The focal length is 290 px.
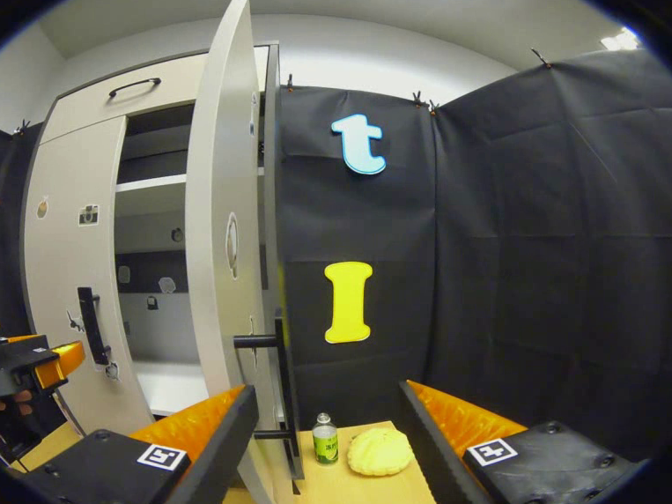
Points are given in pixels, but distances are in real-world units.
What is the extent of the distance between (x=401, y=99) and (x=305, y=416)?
1461 mm

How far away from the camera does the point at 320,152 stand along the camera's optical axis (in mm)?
893

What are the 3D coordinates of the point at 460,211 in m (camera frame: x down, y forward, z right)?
(-0.156, 0.887, 0.421)

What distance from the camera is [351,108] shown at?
0.94 metres

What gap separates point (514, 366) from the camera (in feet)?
2.10

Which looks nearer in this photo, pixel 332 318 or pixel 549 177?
pixel 549 177

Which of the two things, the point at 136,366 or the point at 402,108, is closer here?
the point at 136,366

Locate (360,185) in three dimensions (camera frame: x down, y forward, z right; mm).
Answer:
(-251, 917, 83)

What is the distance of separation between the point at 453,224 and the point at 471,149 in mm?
311

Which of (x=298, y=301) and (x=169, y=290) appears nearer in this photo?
(x=169, y=290)

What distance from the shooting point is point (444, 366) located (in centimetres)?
87.1

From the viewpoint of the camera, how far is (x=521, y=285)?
26.25 inches

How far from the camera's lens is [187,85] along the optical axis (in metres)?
0.36

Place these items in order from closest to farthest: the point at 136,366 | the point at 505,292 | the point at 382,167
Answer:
1. the point at 136,366
2. the point at 505,292
3. the point at 382,167

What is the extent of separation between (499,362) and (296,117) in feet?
3.68

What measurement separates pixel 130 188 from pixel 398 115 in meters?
0.98

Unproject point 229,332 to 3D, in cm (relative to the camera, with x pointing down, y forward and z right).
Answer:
(5.8, 16.3, -6.7)

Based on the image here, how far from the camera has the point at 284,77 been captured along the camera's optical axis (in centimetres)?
91.7

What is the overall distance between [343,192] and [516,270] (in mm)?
602

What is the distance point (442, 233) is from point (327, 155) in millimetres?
501

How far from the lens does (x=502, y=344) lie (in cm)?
69.4

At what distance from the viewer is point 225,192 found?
0.18 m

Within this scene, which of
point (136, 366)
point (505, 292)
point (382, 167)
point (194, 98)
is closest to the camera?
point (194, 98)
